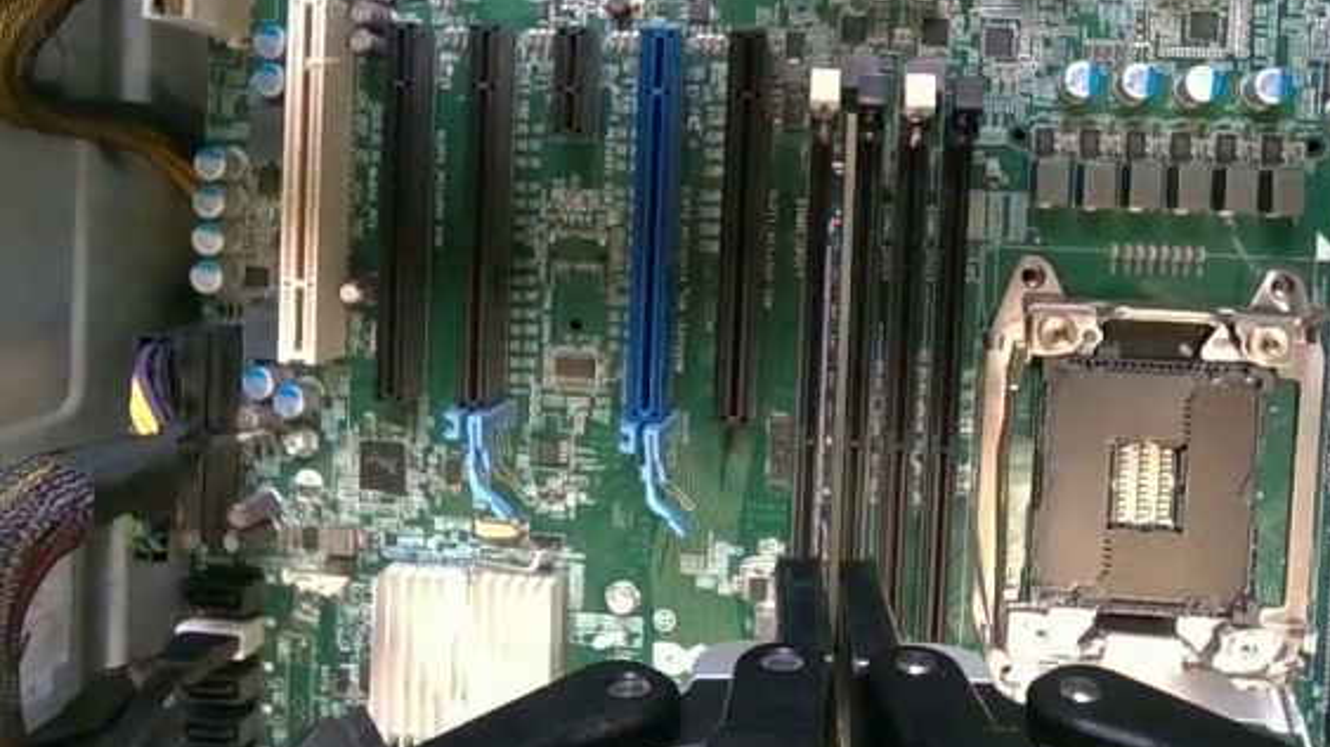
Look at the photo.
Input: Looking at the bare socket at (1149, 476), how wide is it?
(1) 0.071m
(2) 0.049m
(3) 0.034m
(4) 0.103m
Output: (2)
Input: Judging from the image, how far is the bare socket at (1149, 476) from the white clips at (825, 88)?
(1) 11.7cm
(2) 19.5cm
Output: (1)
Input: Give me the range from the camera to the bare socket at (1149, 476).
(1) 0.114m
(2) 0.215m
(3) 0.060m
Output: (2)
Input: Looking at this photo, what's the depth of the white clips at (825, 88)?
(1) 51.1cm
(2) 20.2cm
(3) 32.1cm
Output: (2)
